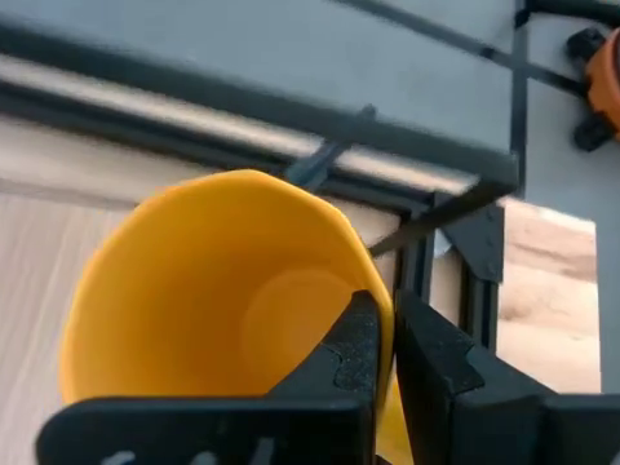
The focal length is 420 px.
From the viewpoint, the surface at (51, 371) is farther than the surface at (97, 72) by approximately 4.0 in.
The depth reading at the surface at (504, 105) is 58.8 in.
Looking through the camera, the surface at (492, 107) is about 58.1 in away.
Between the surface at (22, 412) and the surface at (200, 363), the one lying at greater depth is the surface at (22, 412).
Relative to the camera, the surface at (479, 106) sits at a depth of 57.6 in.
